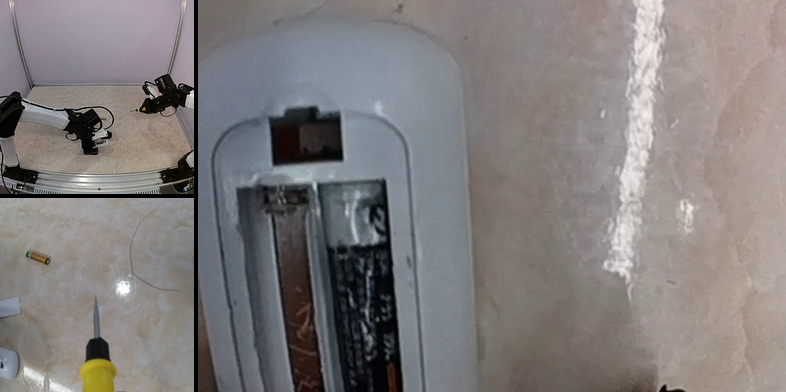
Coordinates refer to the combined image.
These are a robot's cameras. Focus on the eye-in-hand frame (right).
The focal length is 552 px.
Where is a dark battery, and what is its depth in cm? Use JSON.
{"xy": [364, 324], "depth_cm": 7.9}
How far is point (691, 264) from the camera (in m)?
0.10
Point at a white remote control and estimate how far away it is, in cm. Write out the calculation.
Position in the image: (437, 300)
Edges: (200, 288), (471, 272)
Size in pixels = √((471 − 200)² + (288 − 272)²) = 271 px
Actual size ≈ 4.2 cm
Depth = focal length × actual size / size in pixels = 552 × 4.2 / 271 = 8.6 cm
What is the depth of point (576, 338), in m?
0.10
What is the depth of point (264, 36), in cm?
8.0
